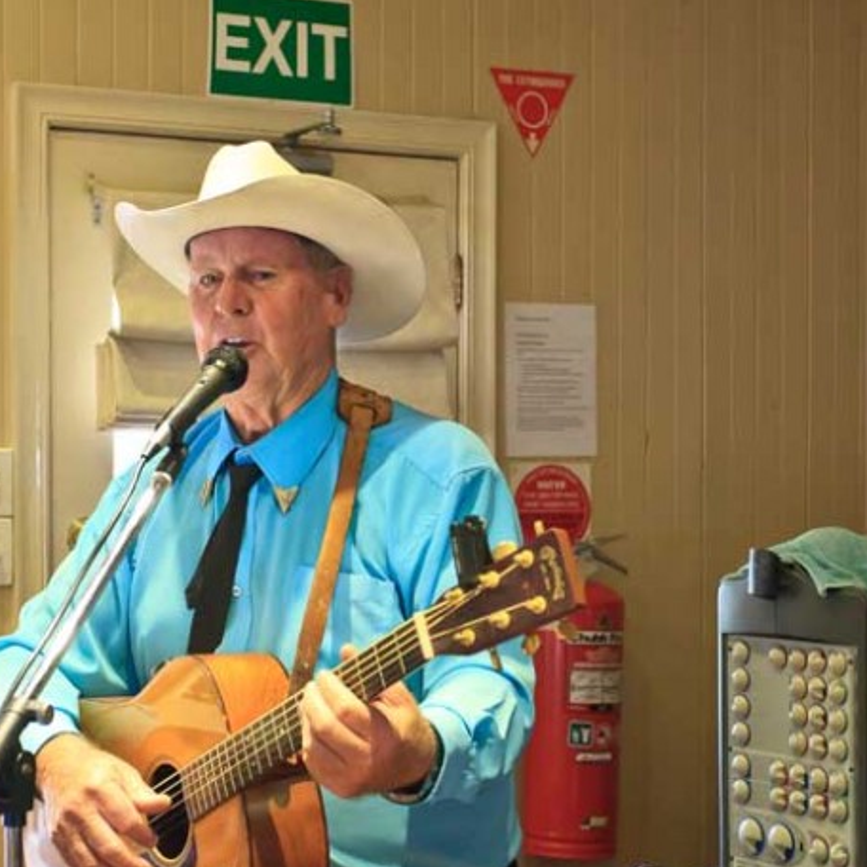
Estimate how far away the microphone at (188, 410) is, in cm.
182.3
